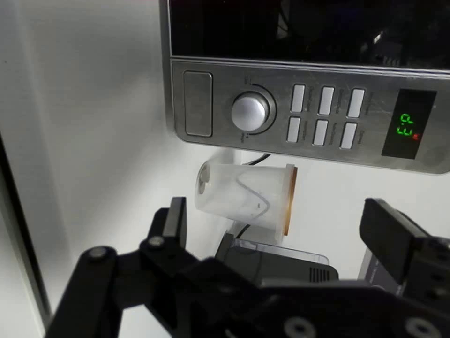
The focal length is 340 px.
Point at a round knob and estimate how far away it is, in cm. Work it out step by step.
Position in the image: (250, 111)
Edges: (246, 131), (255, 92)
Span in the image = sqrt((255 - 246)**2 + (131 - 92)**2) = 40 px
Real span ~ 3.2 cm
Depth = focal length * real span / span in the image = 340 * 3.2 / 40 = 27.2 cm
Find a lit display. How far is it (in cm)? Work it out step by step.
Position in the image: (408, 124)
Edges: (399, 157), (418, 90)
Span in the image = sqrt((418 - 399)**2 + (157 - 90)**2) = 70 px
Real span ~ 5.1 cm
Depth = focal length * real span / span in the image = 340 * 5.1 / 70 = 24.8 cm
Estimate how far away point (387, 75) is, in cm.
24.1
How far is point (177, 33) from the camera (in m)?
0.274
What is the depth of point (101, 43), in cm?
22.1
